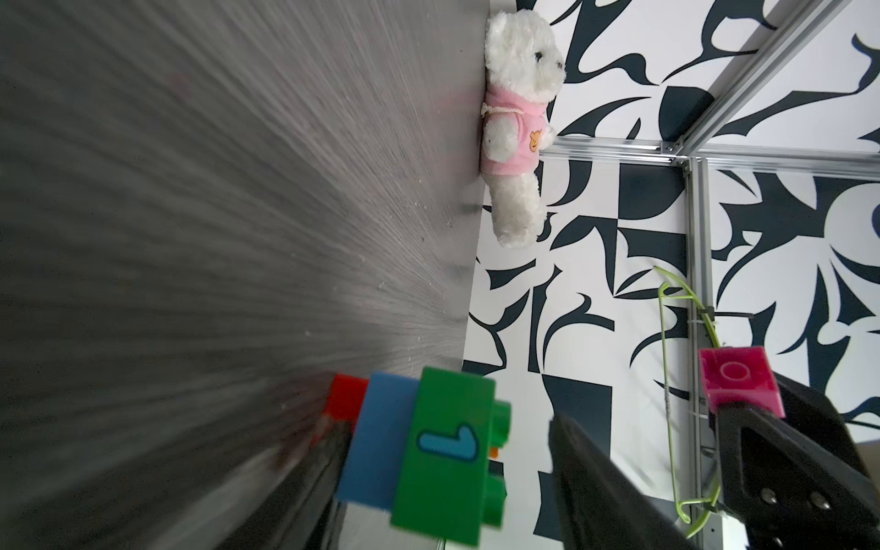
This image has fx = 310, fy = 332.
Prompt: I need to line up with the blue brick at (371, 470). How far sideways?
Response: left by 2.0 centimetres

